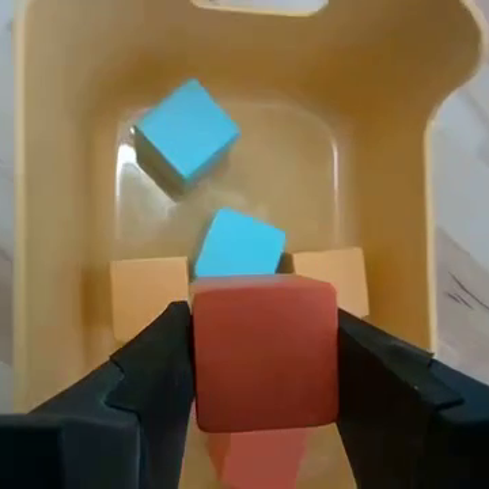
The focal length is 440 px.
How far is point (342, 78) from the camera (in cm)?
18.2
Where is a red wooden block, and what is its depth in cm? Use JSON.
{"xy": [265, 317], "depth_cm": 8.7}
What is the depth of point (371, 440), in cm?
7.5
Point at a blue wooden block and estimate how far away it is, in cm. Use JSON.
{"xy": [243, 243], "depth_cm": 16.8}
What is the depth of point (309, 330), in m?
0.087
